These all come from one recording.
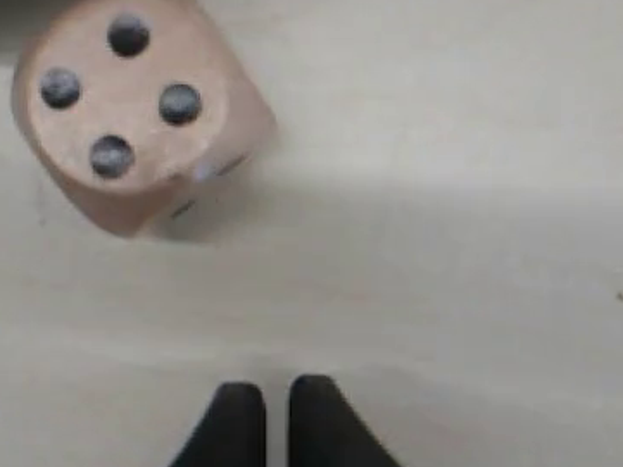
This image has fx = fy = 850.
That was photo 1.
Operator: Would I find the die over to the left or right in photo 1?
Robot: left
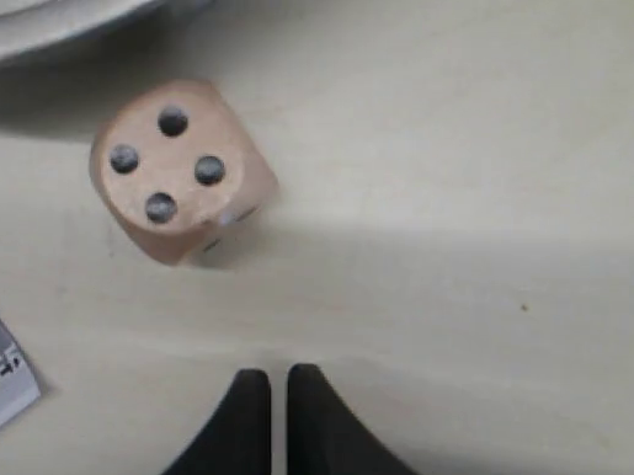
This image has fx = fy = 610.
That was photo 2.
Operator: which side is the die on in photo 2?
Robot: left
